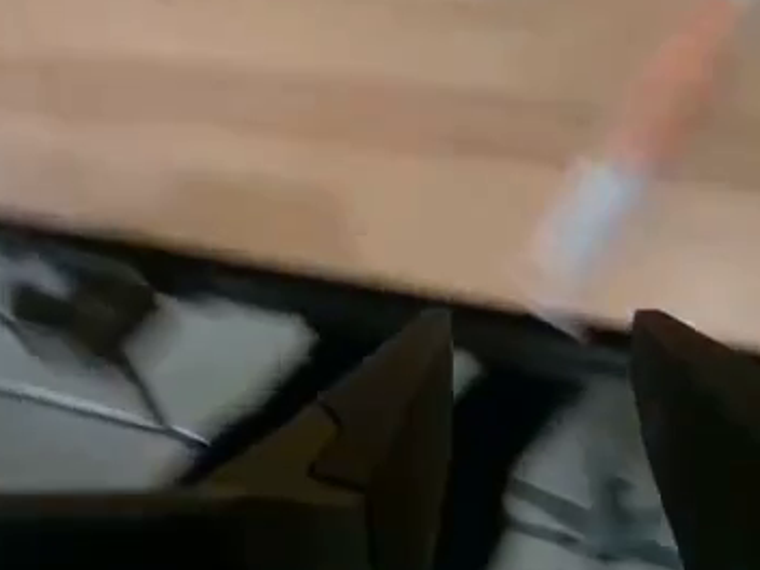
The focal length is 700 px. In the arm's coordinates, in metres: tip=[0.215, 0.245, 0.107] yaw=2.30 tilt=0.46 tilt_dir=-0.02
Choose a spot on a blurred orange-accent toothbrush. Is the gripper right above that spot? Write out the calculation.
Blurred orange-accent toothbrush: at (672, 87)
Where the gripper would land: (660, 34)
Offset right in the picture ≈ 0.006 m
Offset up in the picture ≈ -0.016 m
Picture right, in the arm's axes = (cos(yaw), sin(yaw)) = (cos(2.30), sin(2.30)) = (-0.666, 0.746)
Picture up, in the arm's axes = (-sin(yaw), cos(yaw)) = (-0.746, -0.666)
Move = offset right × picture right + offset up × picture up = 0.006 × (-0.666, 0.746) + (-0.016) × (-0.746, -0.666) = (0.008, 0.015) m
Goal = tip + move = (0.215, 0.245) + (0.008, 0.015) = (0.223, 0.260) m
Distance to move = √(0.008² + 0.015²) = 0.017 m
Lined up (within 0.02 m)? 0.017 < 0.02, so yes
